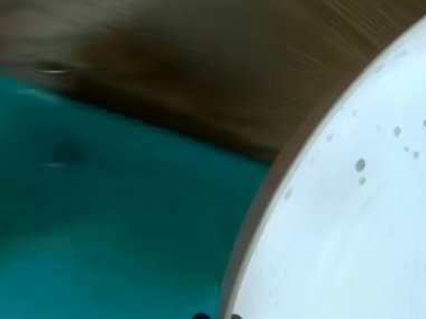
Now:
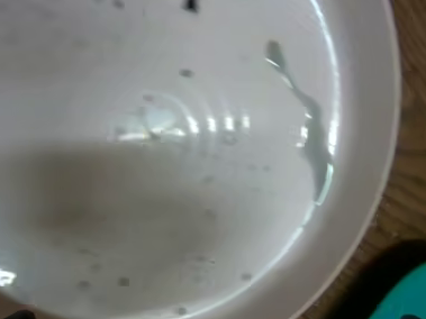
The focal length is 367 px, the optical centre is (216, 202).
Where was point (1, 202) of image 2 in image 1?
out of view
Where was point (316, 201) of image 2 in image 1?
out of view
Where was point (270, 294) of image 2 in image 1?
out of view
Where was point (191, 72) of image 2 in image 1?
out of view
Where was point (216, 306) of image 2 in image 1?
out of view
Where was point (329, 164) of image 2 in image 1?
out of view
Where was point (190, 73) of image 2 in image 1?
out of view
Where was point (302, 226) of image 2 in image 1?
out of view
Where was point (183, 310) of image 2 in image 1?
out of view
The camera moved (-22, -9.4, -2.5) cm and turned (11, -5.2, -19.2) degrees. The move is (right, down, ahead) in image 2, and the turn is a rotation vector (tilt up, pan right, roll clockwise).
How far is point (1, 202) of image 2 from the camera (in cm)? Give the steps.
Match in image 1: out of view, so can't triangulate
Depth ≈ 13.2 cm
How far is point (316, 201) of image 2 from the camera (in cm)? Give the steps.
Match in image 1: out of view, so can't triangulate
Depth ≈ 16.6 cm
